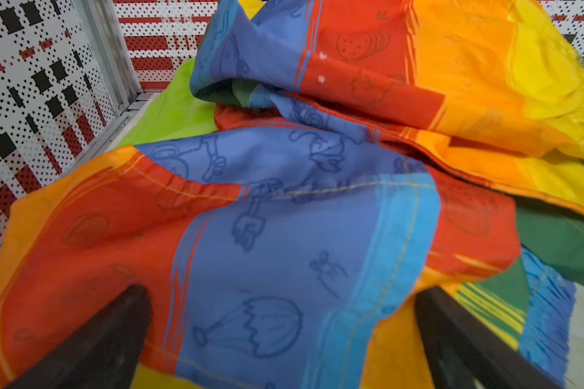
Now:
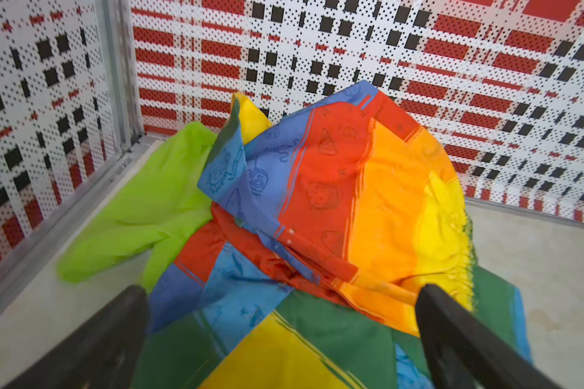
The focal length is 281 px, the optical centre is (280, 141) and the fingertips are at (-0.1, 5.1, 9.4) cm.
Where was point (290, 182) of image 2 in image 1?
[310, 38]
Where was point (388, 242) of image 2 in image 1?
[474, 76]
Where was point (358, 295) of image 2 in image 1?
[444, 149]
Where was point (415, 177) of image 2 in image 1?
[491, 4]
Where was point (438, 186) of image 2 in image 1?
[528, 9]
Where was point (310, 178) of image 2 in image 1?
[337, 31]
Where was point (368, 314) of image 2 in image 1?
[465, 174]
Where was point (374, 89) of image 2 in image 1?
out of view
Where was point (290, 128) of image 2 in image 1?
out of view
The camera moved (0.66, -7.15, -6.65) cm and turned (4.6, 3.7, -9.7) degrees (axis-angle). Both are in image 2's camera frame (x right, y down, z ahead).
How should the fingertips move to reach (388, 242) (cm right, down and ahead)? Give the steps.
Match in image 1: (474, 76)
Lens distortion: small, but non-square pixels can throw off triangulation
Estimated depth: about 20.6 cm
Right of the camera: about 7.8 cm
Down from the camera: about 6.9 cm
Offset = (right, down, depth) - fingertips = (7.8, 6.9, 20.6) - (-0.1, 5.1, 9.4) = (7.9, 1.8, 11.2) cm
Is that point where the fingertips would close? no
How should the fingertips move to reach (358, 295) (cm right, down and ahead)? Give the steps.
Match in image 1: (444, 149)
Lens distortion: small, but non-square pixels can throw off triangulation
Estimated depth: about 18.3 cm
Right of the camera: about 5.0 cm
Down from the camera: about 9.4 cm
Offset = (right, down, depth) - fingertips = (5.0, 9.4, 18.3) - (-0.1, 5.1, 9.4) = (5.1, 4.3, 8.9) cm
Is that point where the fingertips would close? no
